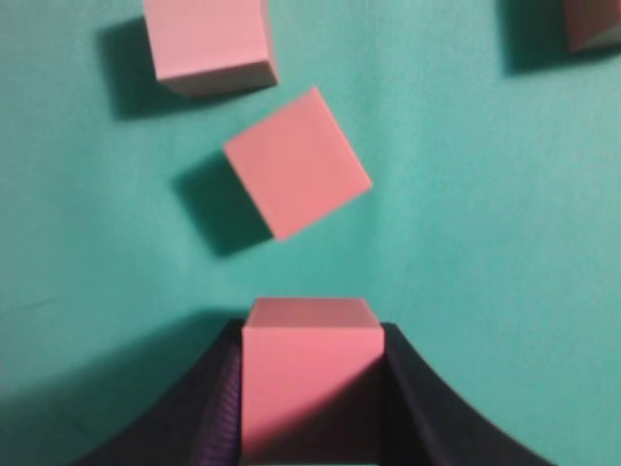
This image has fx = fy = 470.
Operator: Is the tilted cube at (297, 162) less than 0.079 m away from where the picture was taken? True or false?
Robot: false
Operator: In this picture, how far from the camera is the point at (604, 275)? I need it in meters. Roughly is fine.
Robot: 0.16 m
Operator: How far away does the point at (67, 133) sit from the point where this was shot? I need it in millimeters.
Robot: 154 mm
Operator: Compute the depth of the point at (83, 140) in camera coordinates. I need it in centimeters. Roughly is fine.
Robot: 15 cm
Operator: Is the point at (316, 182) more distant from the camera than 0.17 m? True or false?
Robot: false
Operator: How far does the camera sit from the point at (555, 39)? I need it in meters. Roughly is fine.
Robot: 0.15 m
